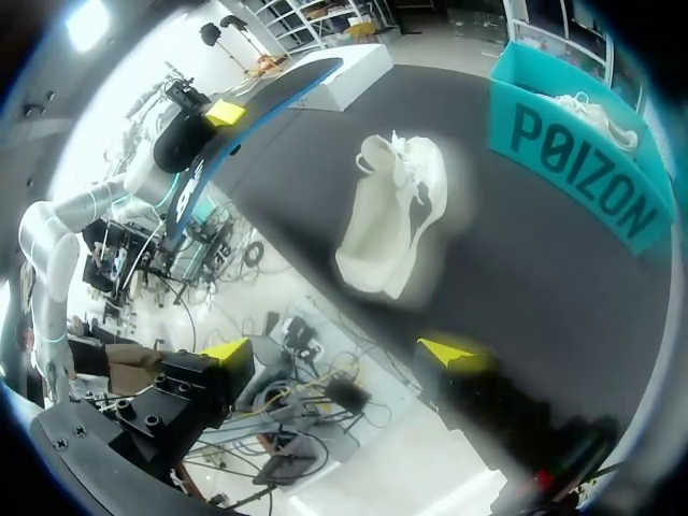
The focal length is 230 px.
Operator: How far does the camera sit from the insole near <248, 115>? Use mm. No need to be exact. Say it as you would aloud.
Robot: one hundred sixty-five millimetres
Operator: From where the camera stands, is the shoe near <392, 214> or point <284, 244> closer?
Robot: the shoe near <392, 214>
Operator: Compared with point <375, 165>, is point <162, 337> closer to the camera? (Y/N)
Robot: N
Operator: In this image, which is closer: point <420, 143> or point <201, 343>?
Robot: point <420, 143>
Operator: camera to point <412, 305> distance pls
Use mm. No need to be exact. Say it as you would aloud.
Robot: three hundred fourteen millimetres
Operator: what is distance of point <459, 186> to the camera
Use mm. No need to be exact. Say it as you would aloud.
Robot: three hundred thirty-two millimetres
Operator: Q: distance between the shoe near <392, 214> and the insole near <248, 115>? Use mm. No need to be exact. Say it as you would aloud.
Robot: one hundred ninety-eight millimetres
